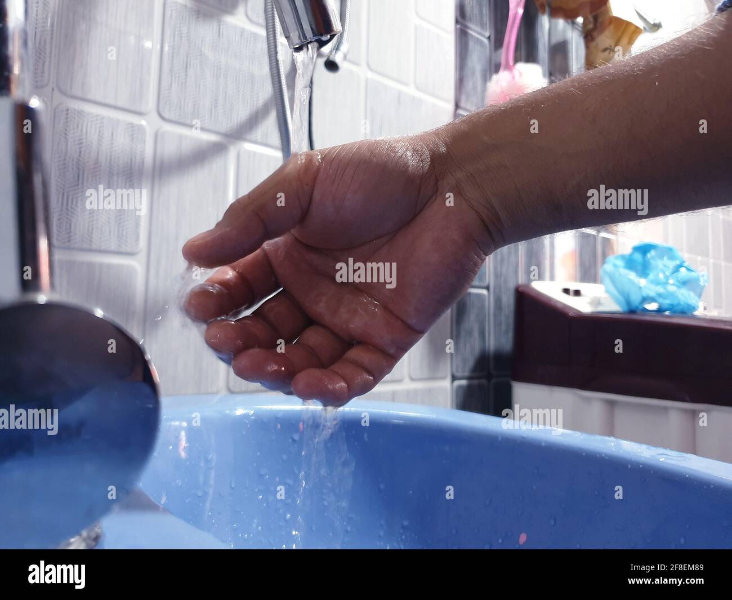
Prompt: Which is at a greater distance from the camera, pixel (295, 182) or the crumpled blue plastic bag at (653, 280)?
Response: Of pixel (295, 182) and the crumpled blue plastic bag at (653, 280), the more remote from the camera is the crumpled blue plastic bag at (653, 280).

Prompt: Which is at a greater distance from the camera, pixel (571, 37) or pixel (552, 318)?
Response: Of pixel (571, 37) and pixel (552, 318), the more remote from the camera is pixel (571, 37).

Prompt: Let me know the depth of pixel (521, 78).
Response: Along the camera's viewing axis, pixel (521, 78) is 1.22 metres out.

